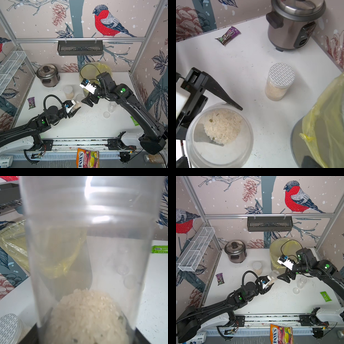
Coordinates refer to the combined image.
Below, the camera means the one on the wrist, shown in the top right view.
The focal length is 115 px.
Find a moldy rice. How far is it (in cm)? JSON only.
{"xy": [222, 126], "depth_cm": 18.7}
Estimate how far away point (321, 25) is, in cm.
58.4
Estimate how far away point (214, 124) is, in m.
0.19
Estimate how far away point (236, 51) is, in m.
0.57
